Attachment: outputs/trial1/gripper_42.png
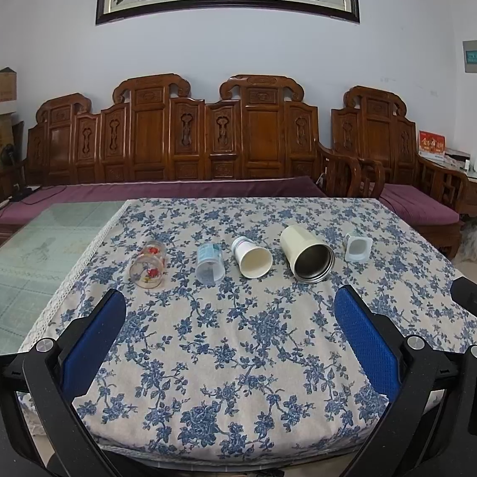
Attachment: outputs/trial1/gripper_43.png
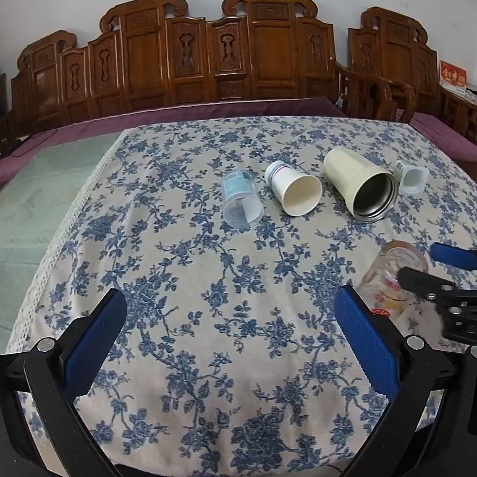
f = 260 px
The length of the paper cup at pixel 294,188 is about 9.9 cm.
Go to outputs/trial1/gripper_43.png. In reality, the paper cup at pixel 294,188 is 6.1 cm wide.
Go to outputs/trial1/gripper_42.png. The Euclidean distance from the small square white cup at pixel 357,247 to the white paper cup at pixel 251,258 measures 26.5 cm.
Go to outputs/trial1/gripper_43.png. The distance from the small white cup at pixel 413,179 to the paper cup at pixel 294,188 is 26.7 cm.
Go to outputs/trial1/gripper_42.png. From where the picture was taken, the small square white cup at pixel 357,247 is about 56.0 cm away.
